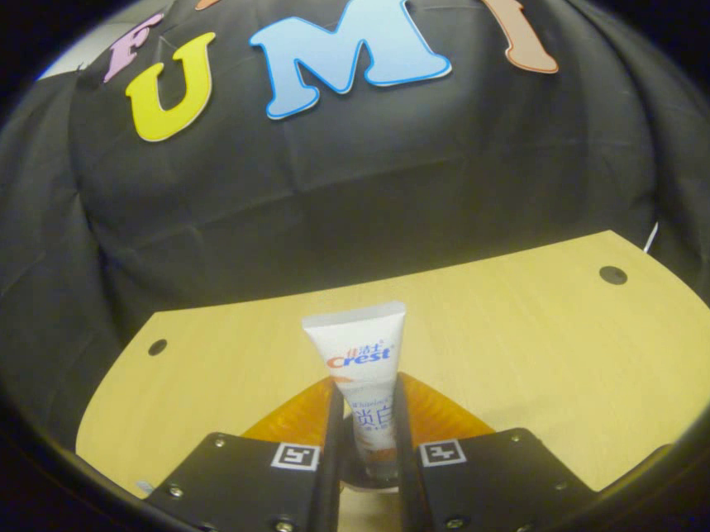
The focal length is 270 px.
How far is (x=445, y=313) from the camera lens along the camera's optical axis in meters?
0.35

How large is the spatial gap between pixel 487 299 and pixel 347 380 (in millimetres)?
307

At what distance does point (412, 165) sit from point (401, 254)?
0.20 metres

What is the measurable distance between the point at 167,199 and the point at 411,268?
62.1 cm

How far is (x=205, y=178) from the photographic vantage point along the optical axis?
1.624ft

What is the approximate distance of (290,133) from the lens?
434mm

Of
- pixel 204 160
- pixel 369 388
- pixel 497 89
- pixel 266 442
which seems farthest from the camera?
pixel 204 160

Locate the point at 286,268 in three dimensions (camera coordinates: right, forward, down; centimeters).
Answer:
(-15.2, 57.6, 0.5)

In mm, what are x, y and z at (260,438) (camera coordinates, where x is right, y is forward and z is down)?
(-38, 79, 77)

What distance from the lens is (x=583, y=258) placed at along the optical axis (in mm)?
358

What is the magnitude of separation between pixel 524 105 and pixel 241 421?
0.74 metres

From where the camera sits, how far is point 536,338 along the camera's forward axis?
10.27 inches

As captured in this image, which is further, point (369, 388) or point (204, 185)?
point (204, 185)

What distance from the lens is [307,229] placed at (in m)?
0.53

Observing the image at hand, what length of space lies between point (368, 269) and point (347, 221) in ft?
0.40

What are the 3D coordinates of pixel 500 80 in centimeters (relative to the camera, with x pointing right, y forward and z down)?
(26.9, 32.2, -39.7)

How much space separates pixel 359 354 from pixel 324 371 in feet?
0.74

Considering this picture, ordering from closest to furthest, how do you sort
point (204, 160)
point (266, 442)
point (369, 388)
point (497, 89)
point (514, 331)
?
point (266, 442) < point (369, 388) < point (514, 331) < point (497, 89) < point (204, 160)

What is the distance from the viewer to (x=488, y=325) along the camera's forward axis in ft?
1.01

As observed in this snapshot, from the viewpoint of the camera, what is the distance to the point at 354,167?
453 millimetres

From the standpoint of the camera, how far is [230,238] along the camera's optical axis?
0.56m

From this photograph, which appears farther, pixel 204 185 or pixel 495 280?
pixel 204 185
